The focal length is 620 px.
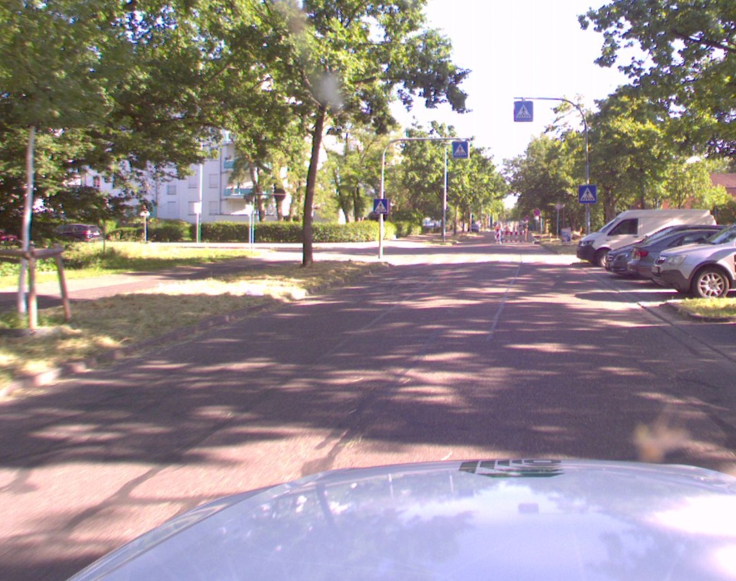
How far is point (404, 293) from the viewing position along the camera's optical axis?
14.3 m

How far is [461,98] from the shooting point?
19.9 metres

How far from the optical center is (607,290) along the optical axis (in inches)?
538

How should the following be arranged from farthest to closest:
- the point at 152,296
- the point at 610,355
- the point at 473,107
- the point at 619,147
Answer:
the point at 619,147 > the point at 473,107 > the point at 152,296 > the point at 610,355

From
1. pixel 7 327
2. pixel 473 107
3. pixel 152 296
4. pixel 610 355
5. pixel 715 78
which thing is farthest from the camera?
pixel 473 107

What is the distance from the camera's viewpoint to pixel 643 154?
1256 inches

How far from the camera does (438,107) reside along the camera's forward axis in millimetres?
18852

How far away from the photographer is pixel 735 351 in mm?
6708

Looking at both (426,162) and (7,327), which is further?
(426,162)

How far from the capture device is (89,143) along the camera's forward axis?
1913 cm

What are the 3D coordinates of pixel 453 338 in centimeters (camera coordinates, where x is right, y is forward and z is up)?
(118, 821, -63)

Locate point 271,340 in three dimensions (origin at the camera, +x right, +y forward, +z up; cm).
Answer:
(-119, 905, -64)

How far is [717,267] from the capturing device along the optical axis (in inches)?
447

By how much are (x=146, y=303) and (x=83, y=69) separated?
4.32 metres

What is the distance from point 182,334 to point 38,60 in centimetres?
403

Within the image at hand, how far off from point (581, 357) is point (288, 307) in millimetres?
7096

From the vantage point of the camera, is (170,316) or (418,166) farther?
(418,166)

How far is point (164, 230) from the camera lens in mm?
54044

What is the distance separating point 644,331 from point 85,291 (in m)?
11.7

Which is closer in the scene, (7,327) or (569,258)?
(7,327)

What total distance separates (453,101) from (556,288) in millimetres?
8940

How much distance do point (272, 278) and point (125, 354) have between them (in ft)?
29.3

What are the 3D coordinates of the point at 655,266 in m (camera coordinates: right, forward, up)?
(6.10, 12.29, 0.44)
